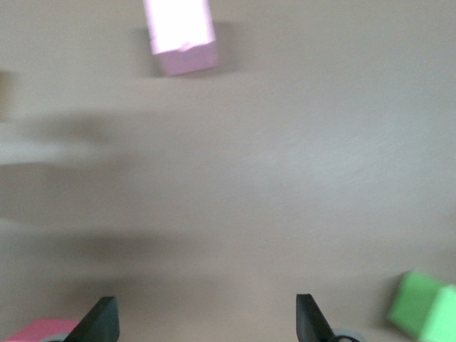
**If this shot were displayed unmirrored, unlike a selfie preview, is the green block seen at (432, 310) on the right or left of the pink block seen at (180, 23)?**
Right

**After swapping the pink block seen at (180, 23) with the green block seen at (432, 310), is the green block seen at (432, 310) on the left or right side of the pink block seen at (180, 23), as seen by the camera?**
Left

